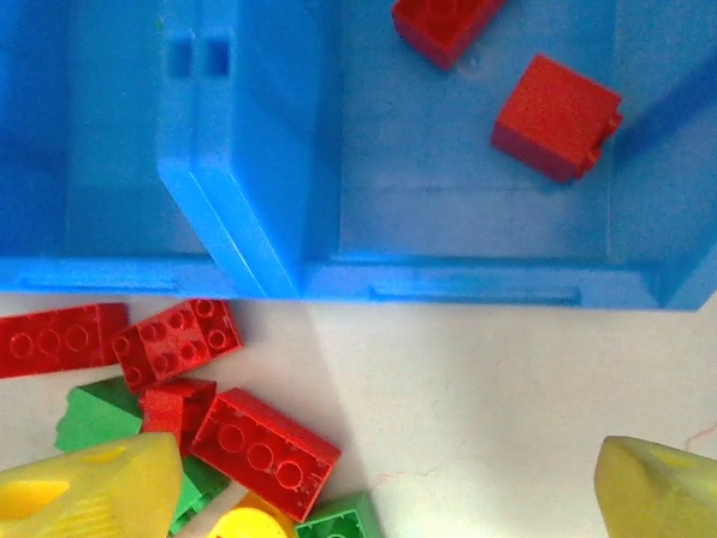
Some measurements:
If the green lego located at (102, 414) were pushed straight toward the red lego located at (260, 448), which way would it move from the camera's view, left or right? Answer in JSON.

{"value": "right"}

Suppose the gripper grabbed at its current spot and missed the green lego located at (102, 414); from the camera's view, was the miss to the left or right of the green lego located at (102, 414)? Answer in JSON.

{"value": "right"}

